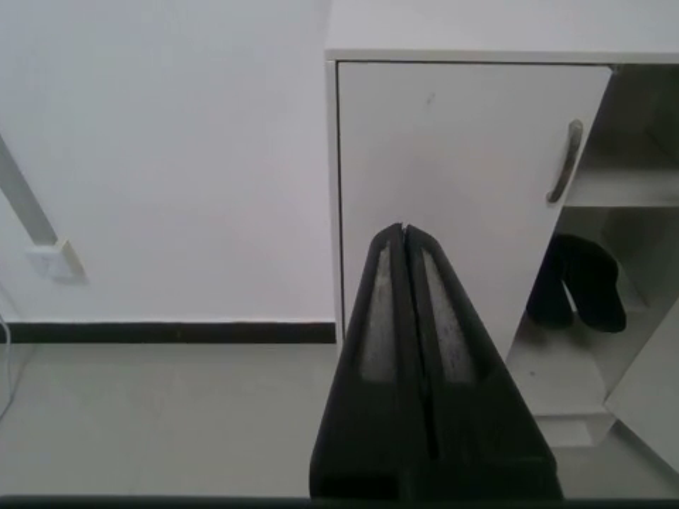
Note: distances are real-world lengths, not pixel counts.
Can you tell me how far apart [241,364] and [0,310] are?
554 mm

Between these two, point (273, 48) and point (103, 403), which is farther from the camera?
point (103, 403)

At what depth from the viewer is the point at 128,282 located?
39.91 inches

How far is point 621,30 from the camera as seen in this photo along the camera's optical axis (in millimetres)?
439

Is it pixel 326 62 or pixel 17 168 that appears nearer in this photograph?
pixel 326 62

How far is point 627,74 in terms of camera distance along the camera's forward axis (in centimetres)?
70.7

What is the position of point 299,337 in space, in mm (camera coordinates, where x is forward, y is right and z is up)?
(1112, -96, -199)

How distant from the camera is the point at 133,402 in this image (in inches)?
40.72

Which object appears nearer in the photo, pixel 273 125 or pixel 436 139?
pixel 436 139

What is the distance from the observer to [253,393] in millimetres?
1037

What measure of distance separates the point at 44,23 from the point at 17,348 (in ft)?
2.65

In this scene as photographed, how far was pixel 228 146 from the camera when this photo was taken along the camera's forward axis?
79.1cm

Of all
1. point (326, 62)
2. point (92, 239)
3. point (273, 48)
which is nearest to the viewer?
point (326, 62)

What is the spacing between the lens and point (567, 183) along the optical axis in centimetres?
48.8

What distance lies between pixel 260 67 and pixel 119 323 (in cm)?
70.9

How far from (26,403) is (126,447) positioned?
27.3cm

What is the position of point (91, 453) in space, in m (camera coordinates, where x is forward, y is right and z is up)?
(0.958, -0.506, -0.407)

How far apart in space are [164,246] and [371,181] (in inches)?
23.60

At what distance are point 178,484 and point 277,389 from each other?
10.42 inches

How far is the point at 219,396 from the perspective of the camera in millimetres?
1037

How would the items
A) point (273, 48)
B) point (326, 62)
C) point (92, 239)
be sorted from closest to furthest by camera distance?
1. point (326, 62)
2. point (273, 48)
3. point (92, 239)

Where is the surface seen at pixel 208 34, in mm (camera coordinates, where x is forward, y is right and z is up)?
(679, -189, 319)

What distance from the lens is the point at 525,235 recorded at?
0.54 metres
